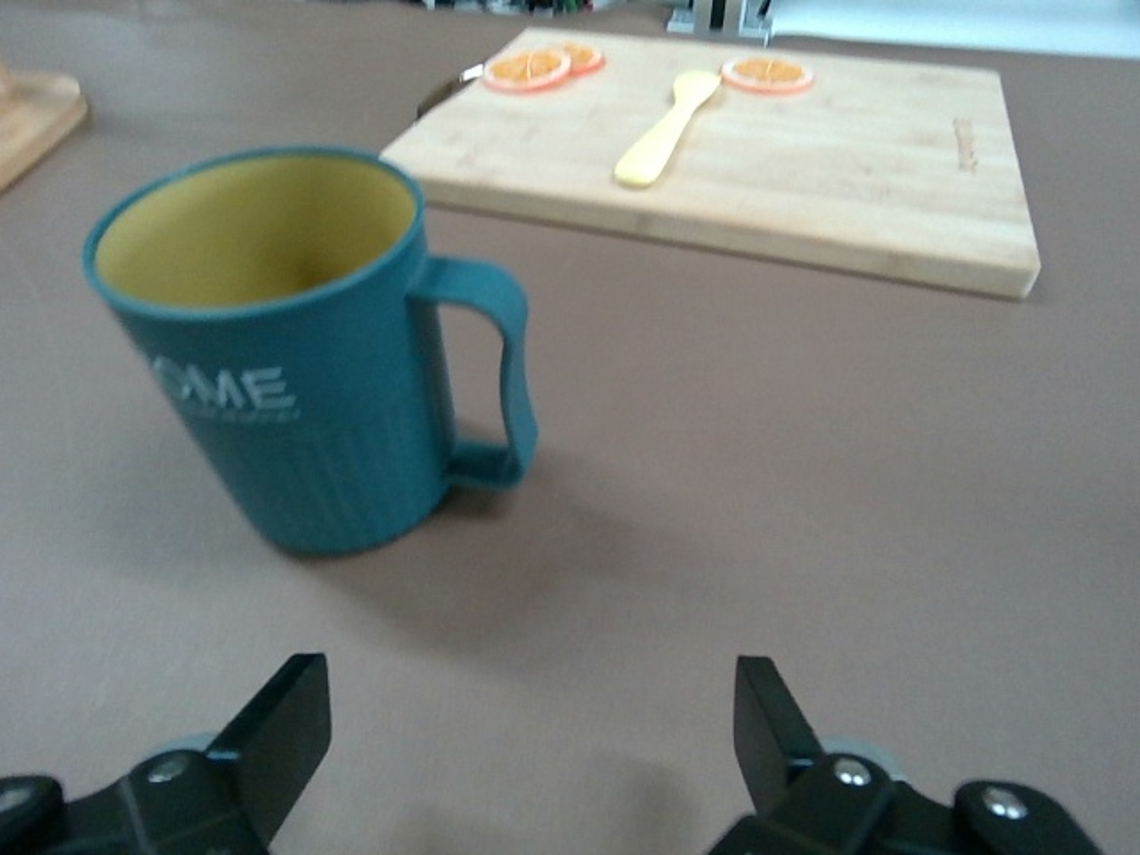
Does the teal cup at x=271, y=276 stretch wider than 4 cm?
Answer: Yes.
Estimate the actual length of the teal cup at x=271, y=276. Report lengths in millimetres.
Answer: close to 119 mm
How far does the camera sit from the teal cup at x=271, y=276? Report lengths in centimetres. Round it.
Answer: 22 cm or so.
